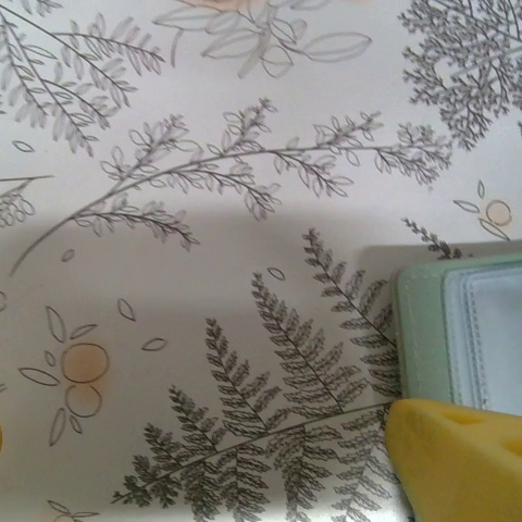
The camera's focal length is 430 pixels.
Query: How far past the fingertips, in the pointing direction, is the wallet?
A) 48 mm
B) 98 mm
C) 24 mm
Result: C)
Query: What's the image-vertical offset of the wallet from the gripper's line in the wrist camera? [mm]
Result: up 11 mm
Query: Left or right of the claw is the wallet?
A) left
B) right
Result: B)
